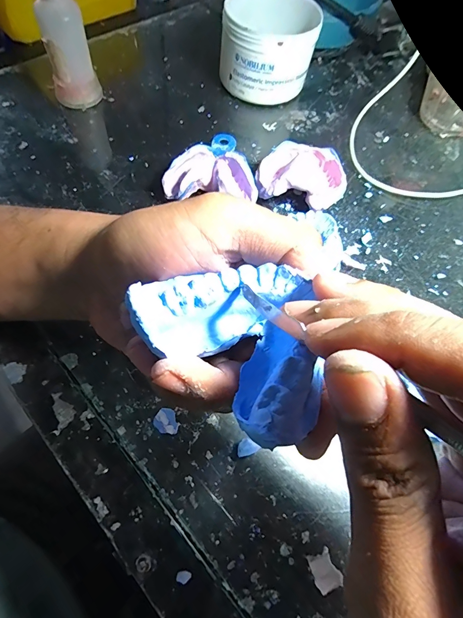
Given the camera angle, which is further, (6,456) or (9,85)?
(6,456)

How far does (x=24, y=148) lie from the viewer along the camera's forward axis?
30.5 centimetres

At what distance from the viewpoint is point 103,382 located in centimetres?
21.2

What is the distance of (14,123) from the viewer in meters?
0.318

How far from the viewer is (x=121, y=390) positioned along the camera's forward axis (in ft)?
0.694

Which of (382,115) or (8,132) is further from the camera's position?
(382,115)

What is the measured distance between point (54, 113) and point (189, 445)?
331mm

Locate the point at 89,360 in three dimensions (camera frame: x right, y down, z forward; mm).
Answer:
(-96, 36, 218)

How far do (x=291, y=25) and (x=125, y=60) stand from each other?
0.179 meters

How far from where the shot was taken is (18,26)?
0.371m

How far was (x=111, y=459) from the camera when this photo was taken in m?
0.192

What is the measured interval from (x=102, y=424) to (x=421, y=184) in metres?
0.347

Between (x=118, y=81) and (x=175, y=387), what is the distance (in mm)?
383

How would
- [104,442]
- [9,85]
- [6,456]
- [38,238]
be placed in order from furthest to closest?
[6,456] → [9,85] → [104,442] → [38,238]

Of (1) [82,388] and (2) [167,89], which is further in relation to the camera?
(2) [167,89]

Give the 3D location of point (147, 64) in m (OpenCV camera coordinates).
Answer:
(-0.093, -0.259, 0.379)

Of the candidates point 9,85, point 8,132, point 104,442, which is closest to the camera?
point 104,442

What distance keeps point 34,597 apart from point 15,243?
30.0 cm

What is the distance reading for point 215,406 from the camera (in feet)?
0.401

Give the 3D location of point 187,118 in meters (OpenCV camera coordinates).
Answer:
(-0.046, -0.186, 0.349)

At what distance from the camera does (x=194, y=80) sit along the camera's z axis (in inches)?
14.86

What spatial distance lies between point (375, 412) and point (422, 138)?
0.391m

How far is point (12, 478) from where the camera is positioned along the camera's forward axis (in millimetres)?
357
